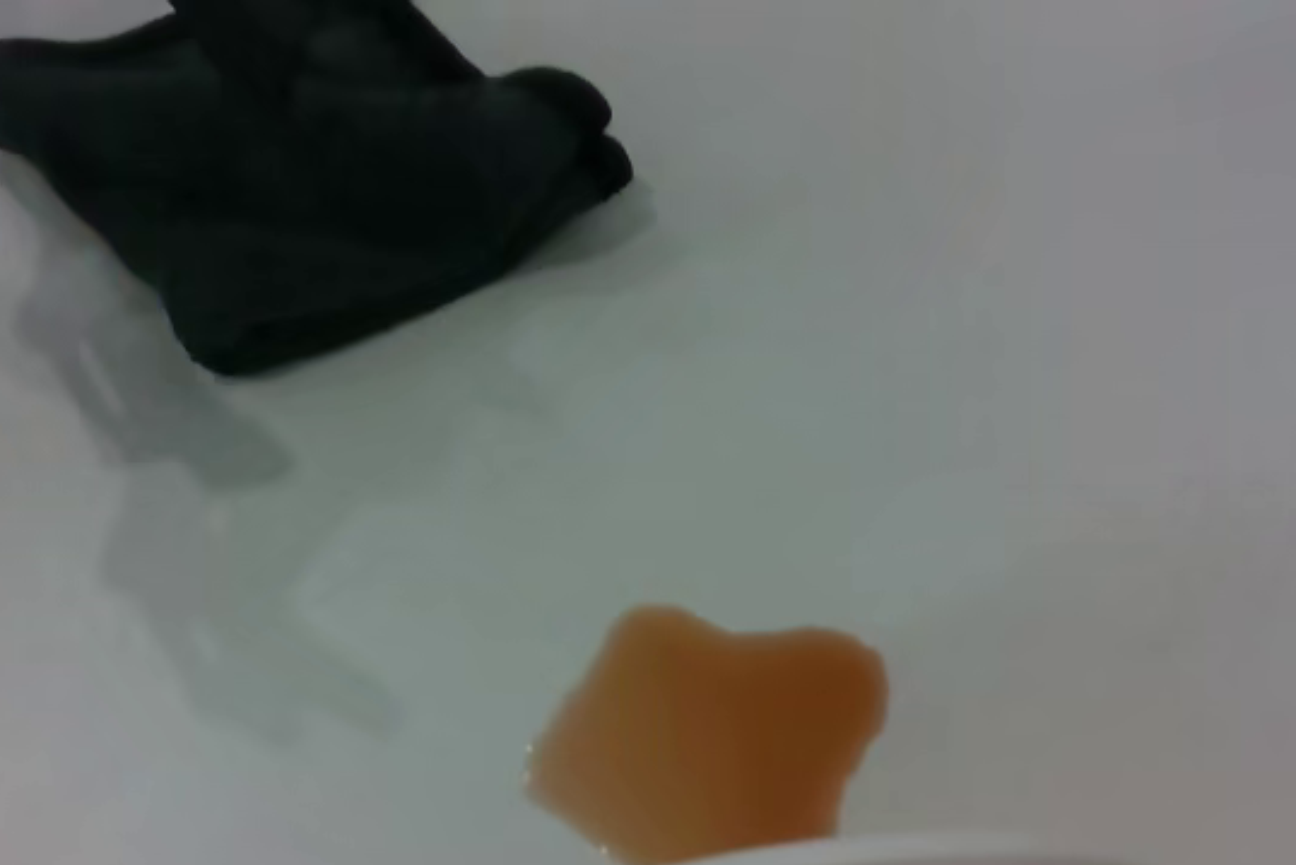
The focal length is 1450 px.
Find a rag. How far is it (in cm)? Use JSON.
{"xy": [326, 181], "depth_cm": 29.1}
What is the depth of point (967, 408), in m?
0.27
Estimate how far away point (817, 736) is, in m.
0.24
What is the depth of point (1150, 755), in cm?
23.5
